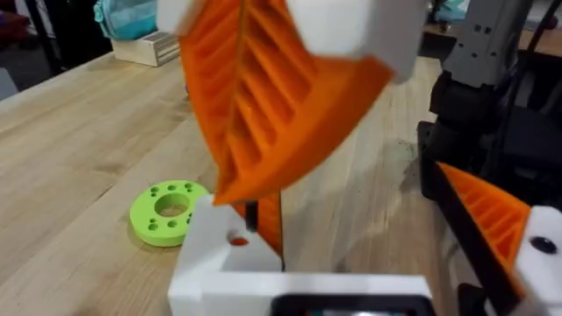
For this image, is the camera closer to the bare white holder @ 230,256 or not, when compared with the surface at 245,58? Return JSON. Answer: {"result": false}
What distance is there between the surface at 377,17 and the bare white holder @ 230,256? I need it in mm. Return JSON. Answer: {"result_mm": 120}
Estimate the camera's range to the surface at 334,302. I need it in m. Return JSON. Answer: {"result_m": 0.081}
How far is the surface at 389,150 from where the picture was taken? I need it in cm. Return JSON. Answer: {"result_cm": 50.8}
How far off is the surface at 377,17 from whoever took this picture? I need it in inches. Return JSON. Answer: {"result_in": 2.8}
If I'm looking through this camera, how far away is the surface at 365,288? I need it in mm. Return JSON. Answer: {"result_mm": 84}
